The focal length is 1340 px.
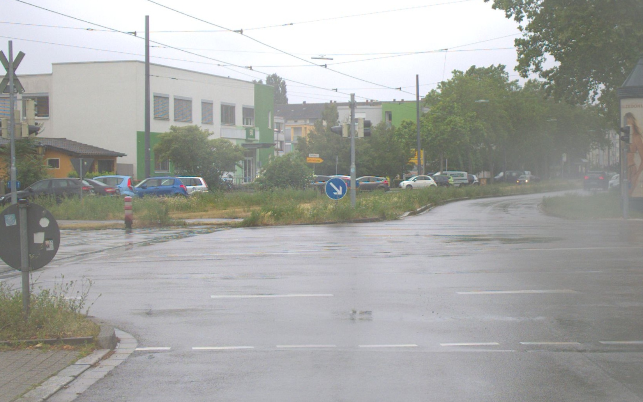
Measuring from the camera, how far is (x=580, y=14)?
49.3 m

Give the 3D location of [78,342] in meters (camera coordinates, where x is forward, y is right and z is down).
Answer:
(10.80, -1.96, 1.14)

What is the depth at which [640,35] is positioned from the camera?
164ft

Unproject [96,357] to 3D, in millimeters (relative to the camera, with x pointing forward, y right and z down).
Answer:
(10569, -1782, 1228)

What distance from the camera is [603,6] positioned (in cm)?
4896

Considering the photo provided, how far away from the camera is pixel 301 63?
3588 centimetres

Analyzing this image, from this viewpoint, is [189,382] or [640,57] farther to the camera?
[640,57]

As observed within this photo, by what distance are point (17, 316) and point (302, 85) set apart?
25080mm

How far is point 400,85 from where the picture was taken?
35780 mm

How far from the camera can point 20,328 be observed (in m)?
11.3

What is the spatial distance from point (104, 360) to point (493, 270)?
9.44m

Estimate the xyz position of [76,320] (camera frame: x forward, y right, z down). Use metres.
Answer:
(11.82, -2.17, 1.05)

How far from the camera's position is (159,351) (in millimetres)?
10933

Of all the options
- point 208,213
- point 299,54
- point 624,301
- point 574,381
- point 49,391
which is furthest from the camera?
point 208,213

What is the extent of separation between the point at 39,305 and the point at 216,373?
2820 mm

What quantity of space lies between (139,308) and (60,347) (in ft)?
11.7

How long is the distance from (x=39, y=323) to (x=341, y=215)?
81.4 ft

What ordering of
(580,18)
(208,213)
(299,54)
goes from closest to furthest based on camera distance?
(299,54), (208,213), (580,18)

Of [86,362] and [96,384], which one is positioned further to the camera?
[86,362]

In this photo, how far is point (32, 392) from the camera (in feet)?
29.3

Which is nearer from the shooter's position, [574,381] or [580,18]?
[574,381]

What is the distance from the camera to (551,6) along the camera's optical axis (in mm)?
50530

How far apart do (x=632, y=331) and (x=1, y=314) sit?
590 centimetres
